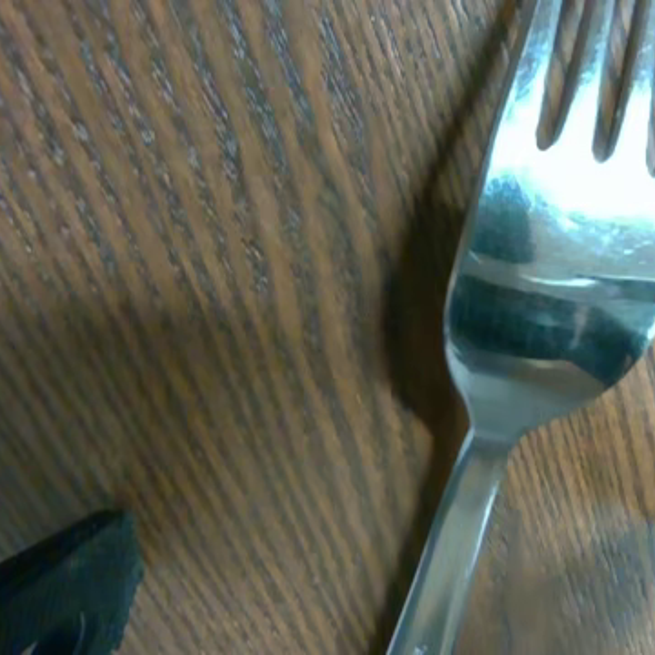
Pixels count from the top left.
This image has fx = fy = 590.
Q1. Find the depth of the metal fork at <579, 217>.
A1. 0.067 m

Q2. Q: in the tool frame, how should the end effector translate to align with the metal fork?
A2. right by 0.019 m, then up by 0.054 m

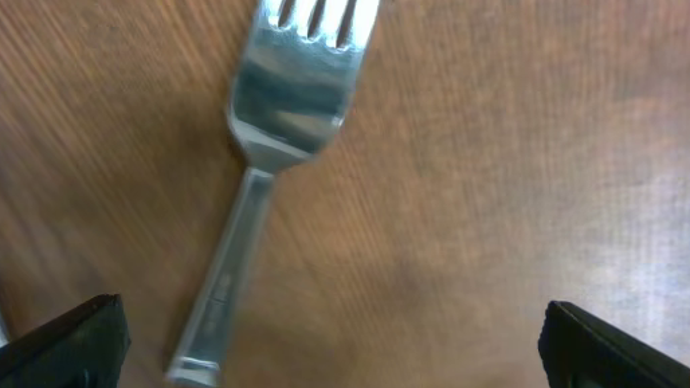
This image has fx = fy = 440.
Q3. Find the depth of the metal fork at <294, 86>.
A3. 0.112 m

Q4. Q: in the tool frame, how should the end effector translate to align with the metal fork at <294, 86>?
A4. left by 0.009 m, then up by 0.042 m

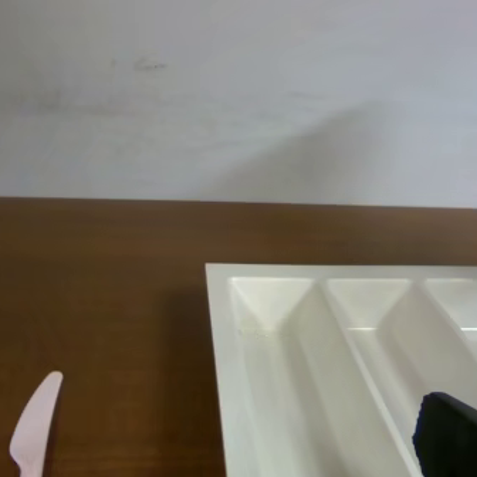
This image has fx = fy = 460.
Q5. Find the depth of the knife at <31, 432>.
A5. 0.284 m

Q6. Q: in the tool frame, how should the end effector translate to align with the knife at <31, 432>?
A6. left by 0.105 m, then down by 0.151 m

